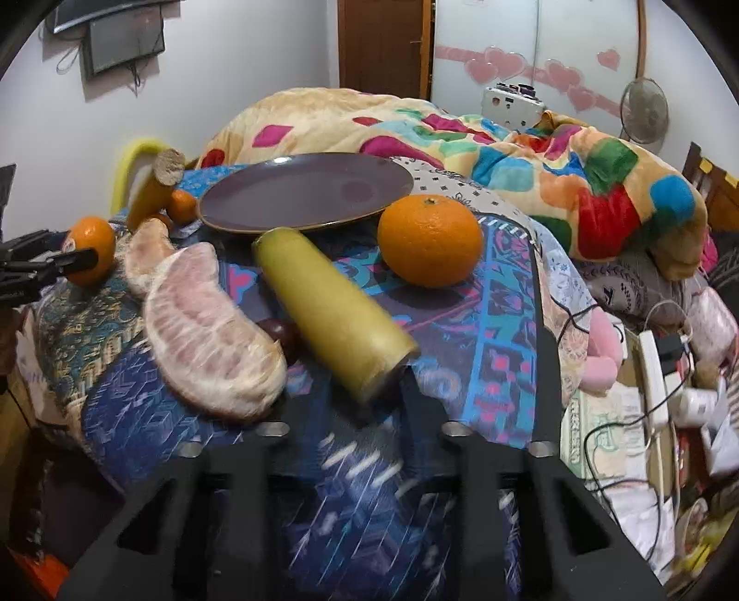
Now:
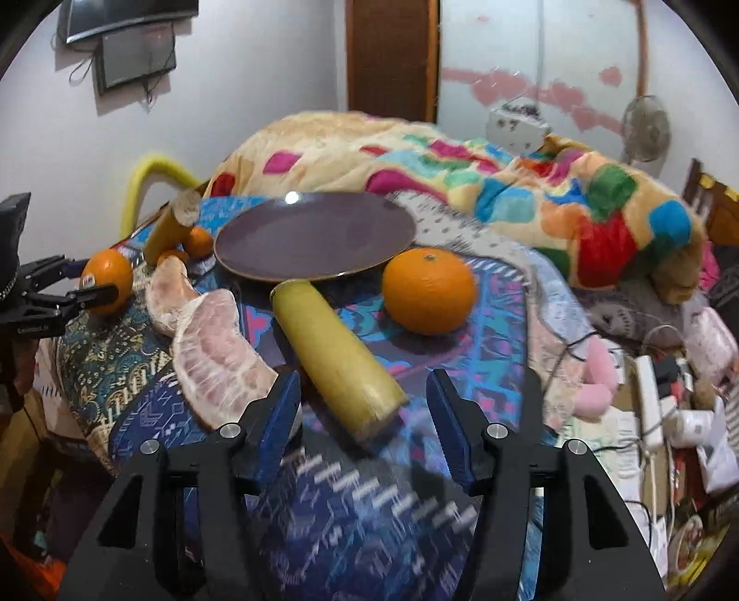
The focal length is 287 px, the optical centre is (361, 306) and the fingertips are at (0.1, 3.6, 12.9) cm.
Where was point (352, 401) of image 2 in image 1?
[352, 354]
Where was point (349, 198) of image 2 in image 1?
[341, 157]
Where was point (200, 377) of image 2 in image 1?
[170, 335]
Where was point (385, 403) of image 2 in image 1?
[395, 352]
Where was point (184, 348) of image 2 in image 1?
[155, 305]
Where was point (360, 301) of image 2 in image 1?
[354, 254]
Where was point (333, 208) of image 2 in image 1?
[324, 166]
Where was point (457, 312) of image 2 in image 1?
[463, 260]
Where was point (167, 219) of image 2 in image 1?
[148, 180]
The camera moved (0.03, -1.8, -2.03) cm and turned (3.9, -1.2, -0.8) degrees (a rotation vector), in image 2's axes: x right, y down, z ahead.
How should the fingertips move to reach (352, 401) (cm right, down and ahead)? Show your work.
Same point in image 1: (352, 354)
Lens distortion: too large to triangulate
Estimated depth ≈ 11.7 cm
Right of the camera = (x - centre x) * depth / focal length = (352 - 361) * 11.7 / 287 = -0.4 cm
Down from the camera = (y - centre y) * depth / focal length = (401 - 306) * 11.7 / 287 = 3.9 cm
Offset = (right, down, depth) - fingertips = (-0.4, 3.9, 11.7) - (0.1, 3.6, 12.9) = (-0.5, 0.3, -1.2) cm
Is that point where the fingertips would close? yes
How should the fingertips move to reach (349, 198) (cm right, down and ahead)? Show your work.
Same point in image 1: (341, 157)
Lens distortion: too large to triangulate
Estimated depth ≈ 32.5 cm
Right of the camera ≈ -1.4 cm
Down from the camera ≈ -12.9 cm
Offset = (right, down, depth) - fingertips = (-1.4, -12.9, 32.5) - (0.1, 3.6, 12.9) = (-1.5, -16.5, 19.6) cm
Is that point where the fingertips would close? no
